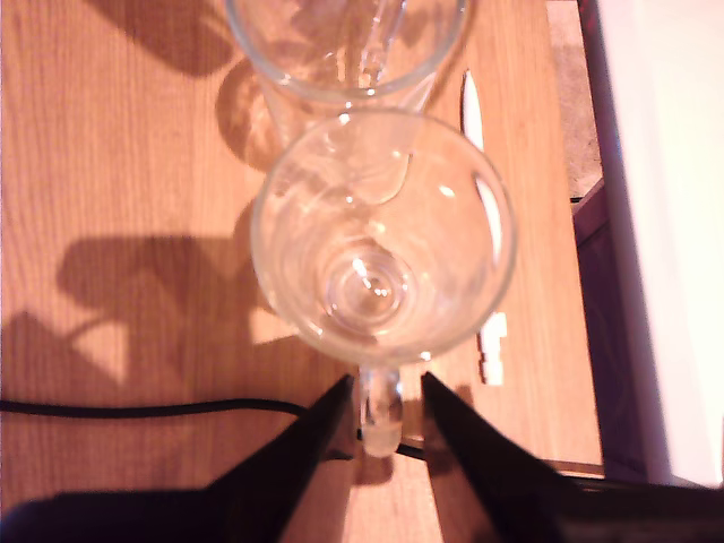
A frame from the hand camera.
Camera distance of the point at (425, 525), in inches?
~8.3 in
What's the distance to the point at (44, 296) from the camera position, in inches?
~8.8 in
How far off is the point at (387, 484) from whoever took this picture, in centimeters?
~21.4 cm
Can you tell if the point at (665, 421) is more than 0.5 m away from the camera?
no
